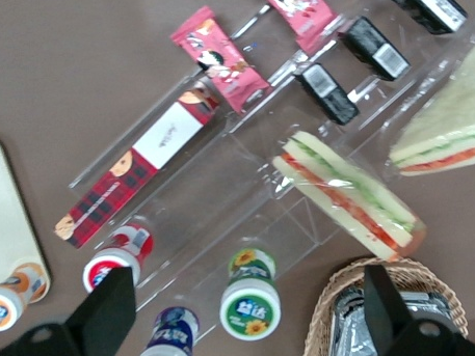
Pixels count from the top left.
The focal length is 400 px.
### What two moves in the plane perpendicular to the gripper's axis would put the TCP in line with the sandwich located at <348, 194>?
Right: 7.2 cm, down: 2.9 cm.

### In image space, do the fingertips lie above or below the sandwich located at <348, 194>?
Below.

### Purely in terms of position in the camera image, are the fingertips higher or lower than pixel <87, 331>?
Higher.

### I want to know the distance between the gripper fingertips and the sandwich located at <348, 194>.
21.8 cm.

